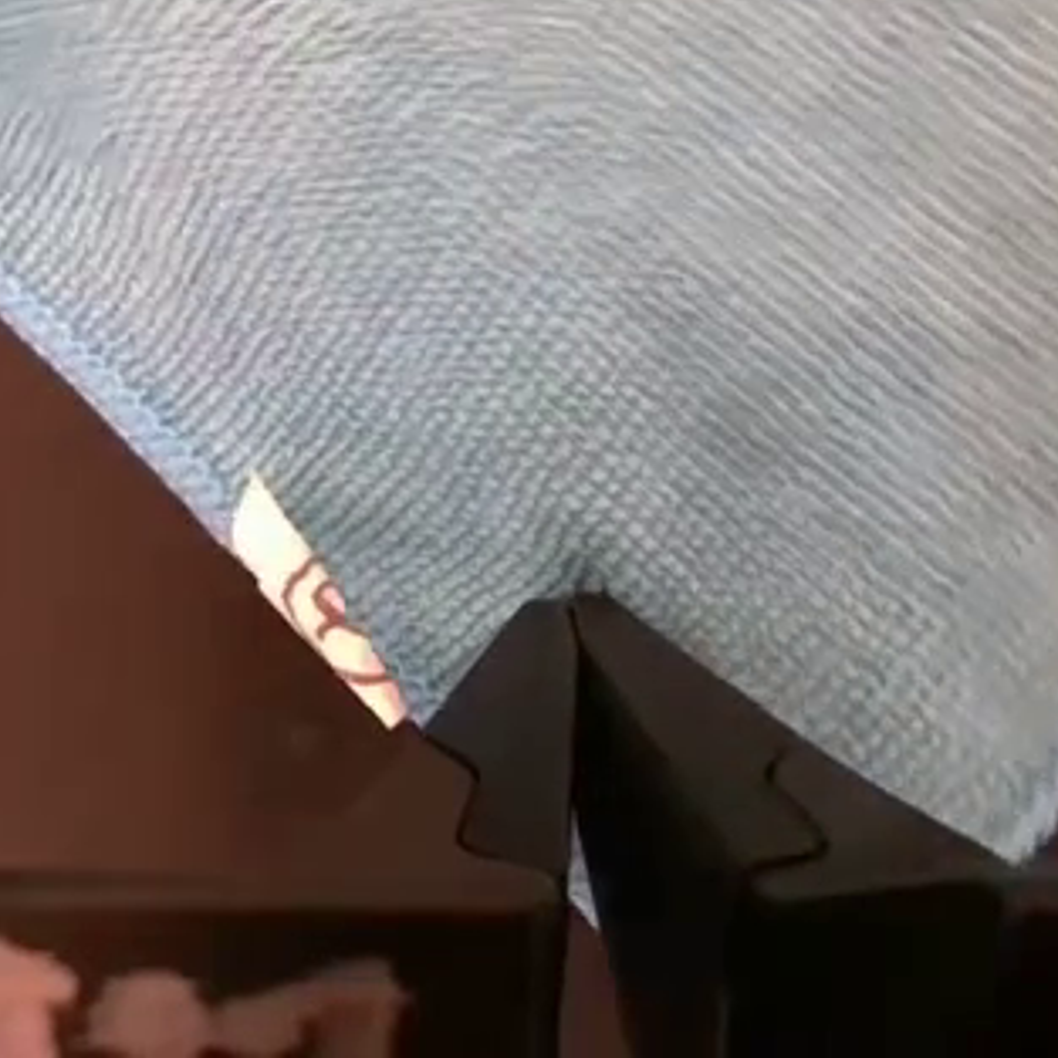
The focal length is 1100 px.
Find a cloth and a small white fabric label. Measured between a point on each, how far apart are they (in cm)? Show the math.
Cloth: pixel (809, 241), depth ≈ 10.2 cm
Small white fabric label: pixel (268, 545), depth ≈ 11.1 cm
Difference in the image plane ≈ 6.0 cm
Depth difference = 11.1 − 10.2 = 0.9 cm
Straight-line distance = √(difference in the image plane² + depth difference²) = √(6.0² + 0.9²) = 6.1 cm
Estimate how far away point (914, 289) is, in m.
0.10
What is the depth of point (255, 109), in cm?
11.0
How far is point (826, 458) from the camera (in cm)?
10.3
